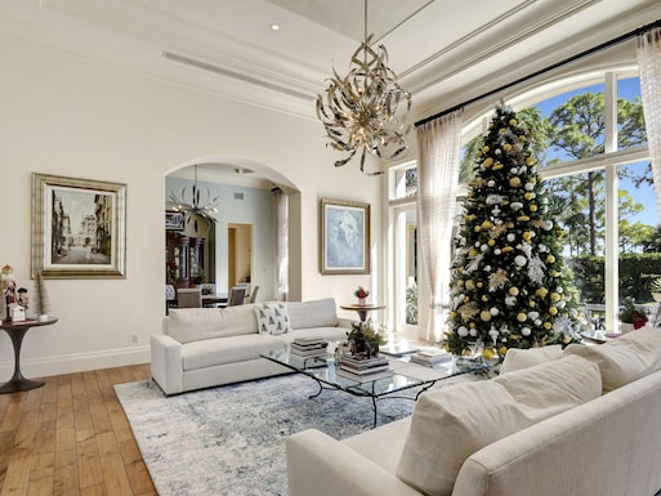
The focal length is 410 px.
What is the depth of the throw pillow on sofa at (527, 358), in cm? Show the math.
Endpoints: (500, 366), (562, 350)
True size ≈ 35.2 cm
Apparent size = √((562 − 500)² + (366 − 350)²) = 64 px
Distance from the camera = focal length × true size / apparent size = 410 × 35.2 / 64 = 225.5 cm
